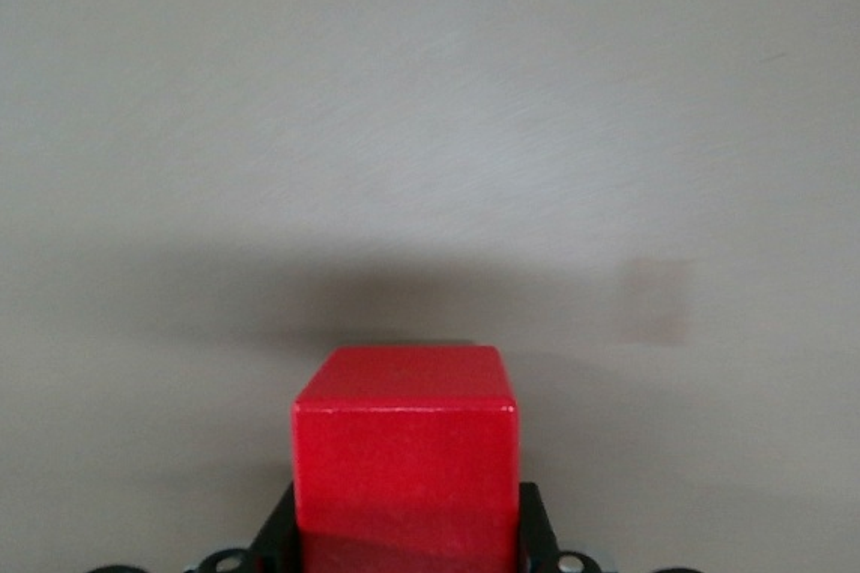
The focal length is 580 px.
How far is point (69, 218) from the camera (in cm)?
17.5
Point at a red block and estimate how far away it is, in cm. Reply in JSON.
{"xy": [403, 429], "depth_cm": 12.8}
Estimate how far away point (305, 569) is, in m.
0.132
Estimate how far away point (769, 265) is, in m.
0.183
